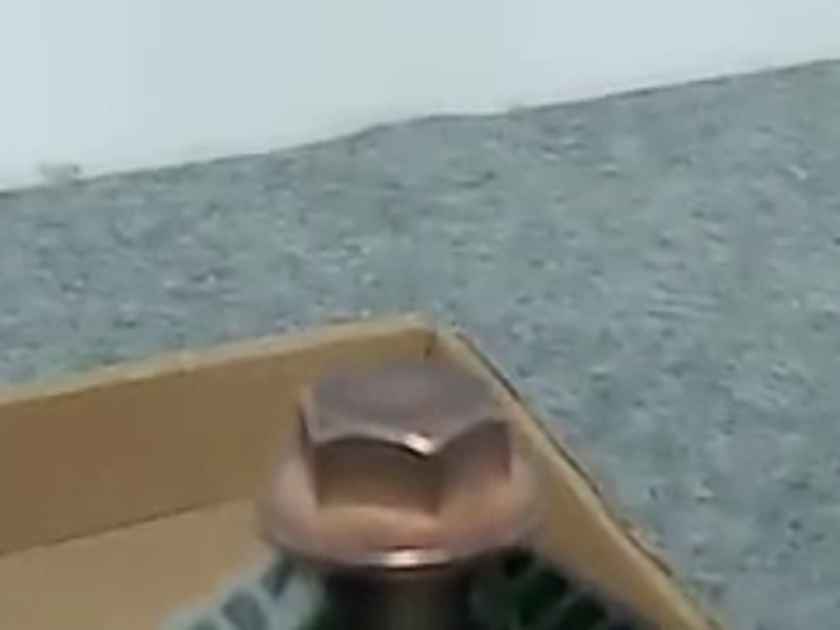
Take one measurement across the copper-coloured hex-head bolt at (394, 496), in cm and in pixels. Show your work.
Physical span ≈ 1.5 cm
Edge pixels: (387, 366), (399, 569)
Span in pixels = √((399 - 387)² + (569 - 366)²) = 203 px
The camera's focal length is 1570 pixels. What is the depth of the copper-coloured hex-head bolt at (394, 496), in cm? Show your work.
Depth = focal length · physical span / span in pixels = 1570 · 1.5 / 203 = 11.6 cm
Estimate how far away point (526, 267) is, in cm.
47.1
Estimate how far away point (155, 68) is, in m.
0.531
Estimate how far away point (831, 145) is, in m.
0.559
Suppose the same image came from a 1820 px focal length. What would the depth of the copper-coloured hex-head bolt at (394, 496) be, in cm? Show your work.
Depth = focal length · physical span / span in pixels = 1820 · 1.5 / 203 = 13.4 cm
